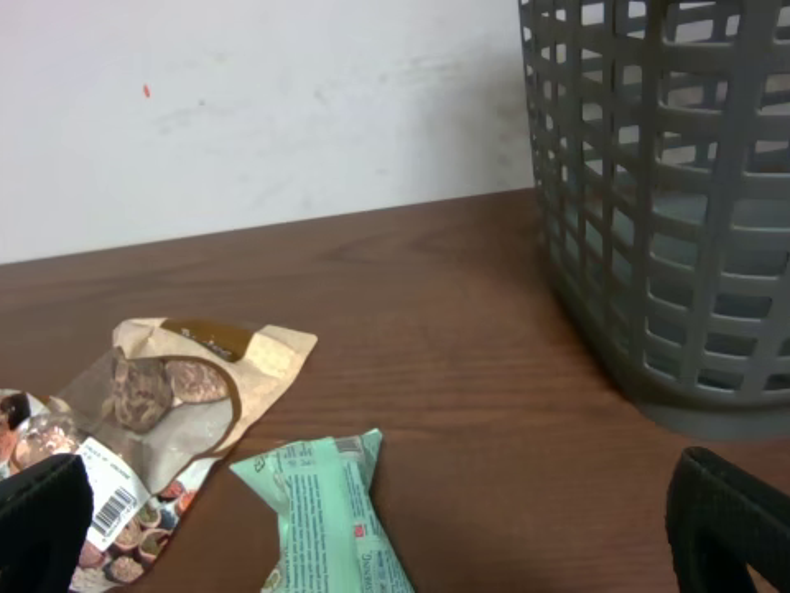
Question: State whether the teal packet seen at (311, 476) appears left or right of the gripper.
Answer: left

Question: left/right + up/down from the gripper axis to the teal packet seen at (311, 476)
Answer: 0.5 in to the left / 4.5 in down

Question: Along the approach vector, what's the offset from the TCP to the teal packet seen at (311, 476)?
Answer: 4.6 in

